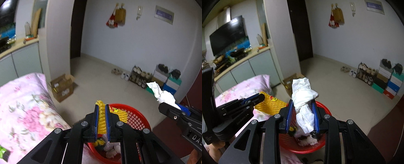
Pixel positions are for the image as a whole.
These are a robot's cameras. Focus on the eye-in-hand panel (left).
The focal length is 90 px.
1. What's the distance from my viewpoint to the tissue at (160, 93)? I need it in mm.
120 mm.
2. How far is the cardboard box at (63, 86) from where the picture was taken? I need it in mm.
950 mm.
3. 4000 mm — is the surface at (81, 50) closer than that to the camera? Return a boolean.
True
